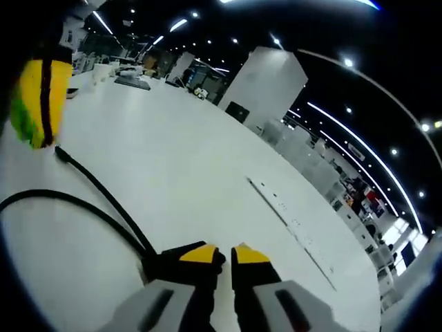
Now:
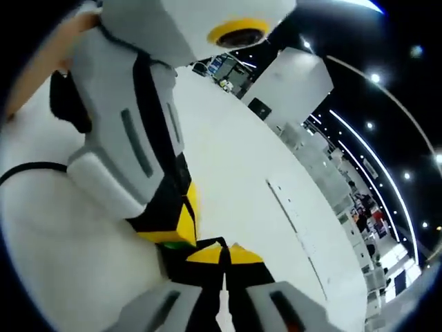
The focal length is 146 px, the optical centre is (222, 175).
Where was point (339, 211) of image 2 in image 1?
[332, 198]
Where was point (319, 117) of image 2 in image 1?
[298, 111]
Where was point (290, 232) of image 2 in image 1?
[279, 225]
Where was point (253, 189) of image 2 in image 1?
[233, 189]
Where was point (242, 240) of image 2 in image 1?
[226, 241]
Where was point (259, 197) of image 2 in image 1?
[241, 196]
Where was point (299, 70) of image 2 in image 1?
[271, 68]
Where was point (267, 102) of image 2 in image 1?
[243, 104]
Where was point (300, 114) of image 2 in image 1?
[278, 111]
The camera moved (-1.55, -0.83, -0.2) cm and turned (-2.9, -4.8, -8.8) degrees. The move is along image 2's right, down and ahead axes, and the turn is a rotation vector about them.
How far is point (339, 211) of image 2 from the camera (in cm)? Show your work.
In image 1: (332, 198)
Lens distortion: too large to triangulate
Depth: about 143.2 cm
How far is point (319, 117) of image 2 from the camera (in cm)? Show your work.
In image 1: (298, 111)
Lens distortion: too large to triangulate
Depth: about 420.7 cm
